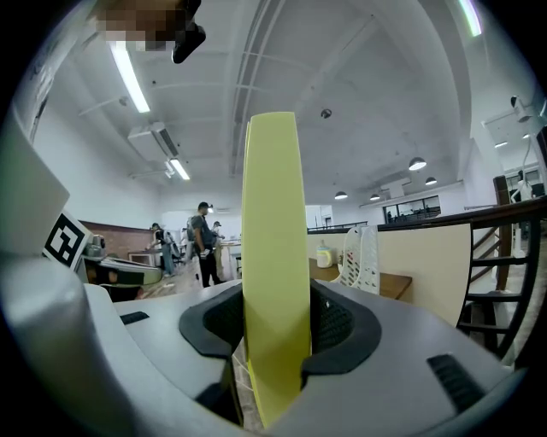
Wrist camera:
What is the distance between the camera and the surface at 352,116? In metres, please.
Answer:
about 2.2 metres
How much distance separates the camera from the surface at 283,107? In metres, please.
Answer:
about 2.1 metres
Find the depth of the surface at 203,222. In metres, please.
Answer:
about 2.2 metres
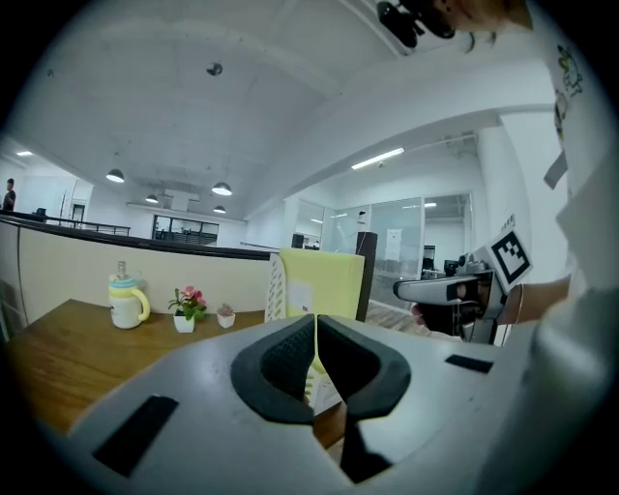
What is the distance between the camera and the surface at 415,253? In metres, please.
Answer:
about 2.5 metres
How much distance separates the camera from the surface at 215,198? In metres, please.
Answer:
about 4.8 metres
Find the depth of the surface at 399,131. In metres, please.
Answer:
about 1.0 metres
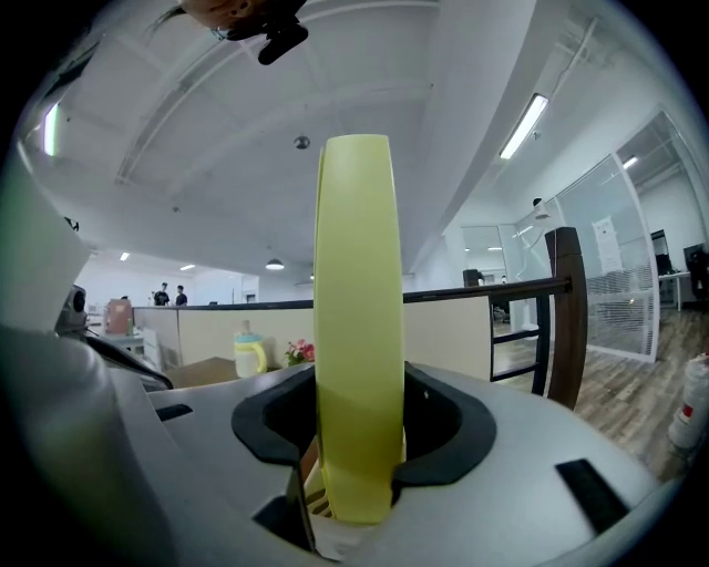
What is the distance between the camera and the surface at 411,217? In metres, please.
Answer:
about 4.1 metres
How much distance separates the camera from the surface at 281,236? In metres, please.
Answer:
about 4.5 metres
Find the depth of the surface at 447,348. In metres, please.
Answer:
about 0.5 metres
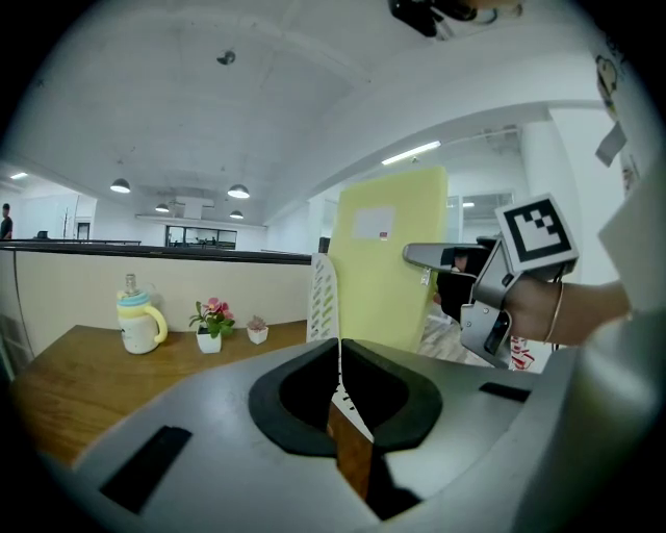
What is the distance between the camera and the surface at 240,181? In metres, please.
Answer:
about 3.8 metres
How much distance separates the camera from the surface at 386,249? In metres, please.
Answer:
about 0.2 metres
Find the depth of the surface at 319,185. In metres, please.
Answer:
about 2.4 metres
